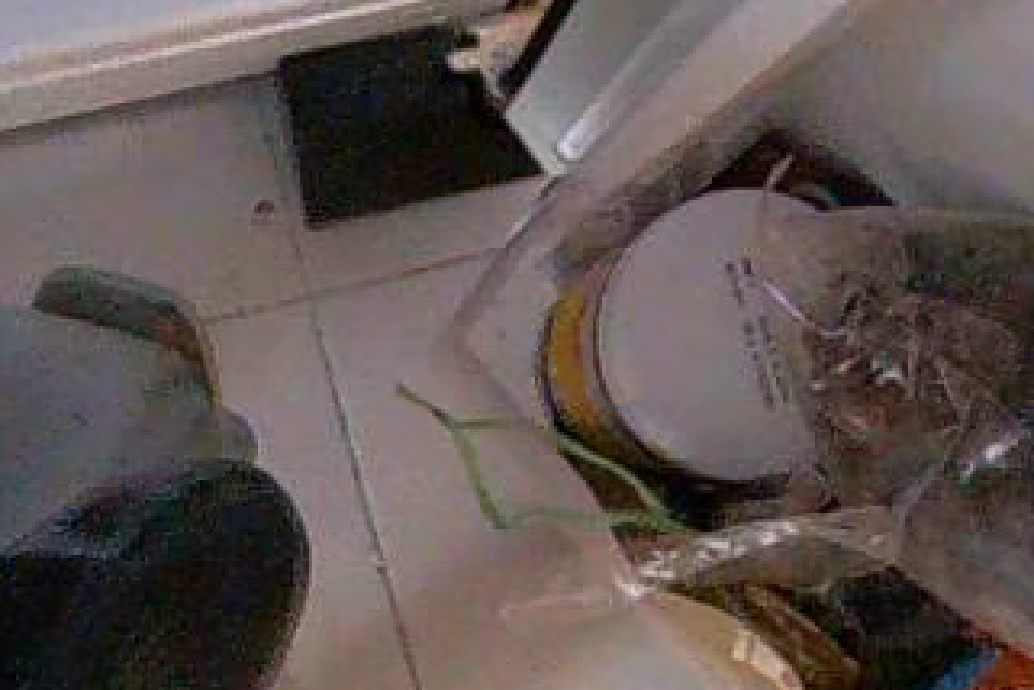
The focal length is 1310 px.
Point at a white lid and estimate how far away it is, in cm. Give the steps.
Location: (694, 372)
Edges: (699, 474), (707, 194)
Apparent size = √((707 - 699)² + (474 - 194)²) = 280 px
Actual size ≈ 7.5 cm
Distance = focal length · actual size / apparent size = 1310 · 7.5 / 280 = 35.1 cm
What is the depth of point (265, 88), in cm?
53.7
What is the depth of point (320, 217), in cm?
53.3
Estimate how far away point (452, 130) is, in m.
0.53
